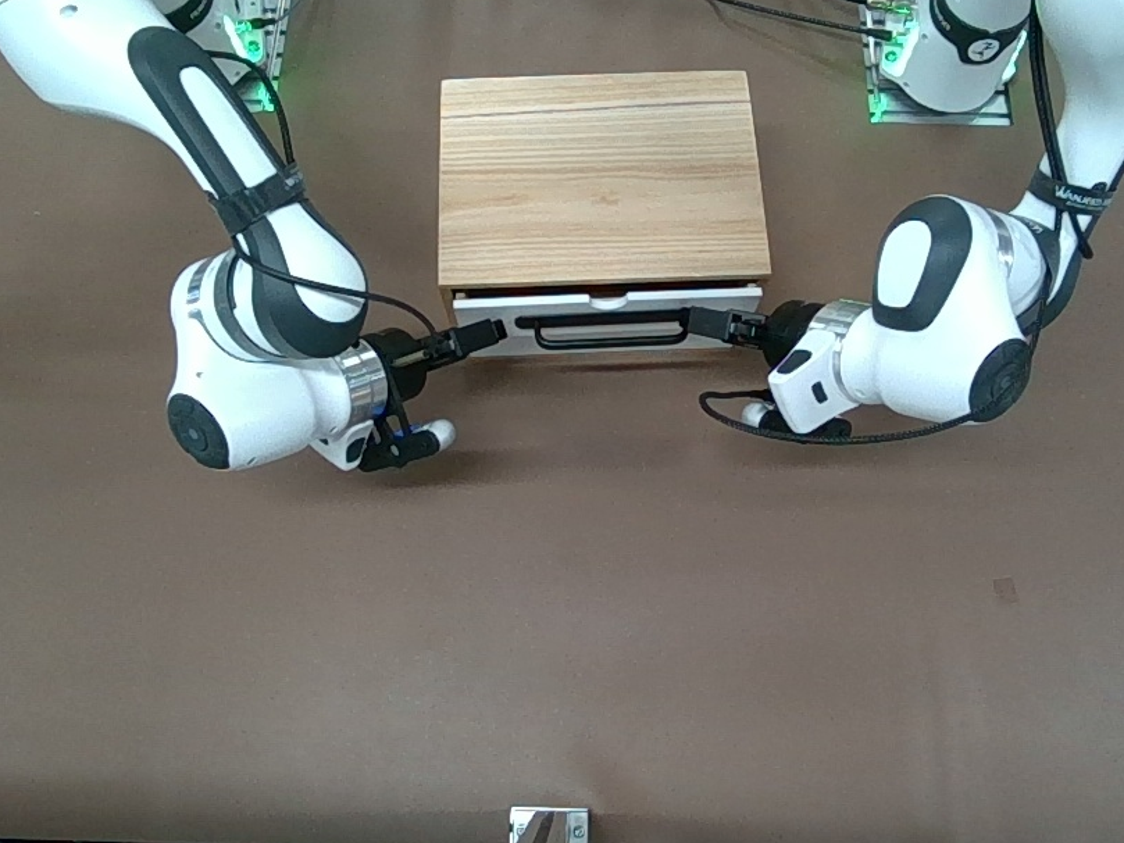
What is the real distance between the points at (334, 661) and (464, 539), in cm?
20.0
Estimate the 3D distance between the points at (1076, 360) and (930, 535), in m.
0.31
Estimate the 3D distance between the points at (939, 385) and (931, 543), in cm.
43.5
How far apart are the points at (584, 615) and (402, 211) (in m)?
0.59
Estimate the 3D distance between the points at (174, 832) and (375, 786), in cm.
21.7
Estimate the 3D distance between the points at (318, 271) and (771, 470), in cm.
62.9
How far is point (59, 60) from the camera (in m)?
0.62
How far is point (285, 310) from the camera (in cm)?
66.8
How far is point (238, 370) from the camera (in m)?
0.74
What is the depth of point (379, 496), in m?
1.08
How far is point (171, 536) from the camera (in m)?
1.07
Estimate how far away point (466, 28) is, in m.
1.29
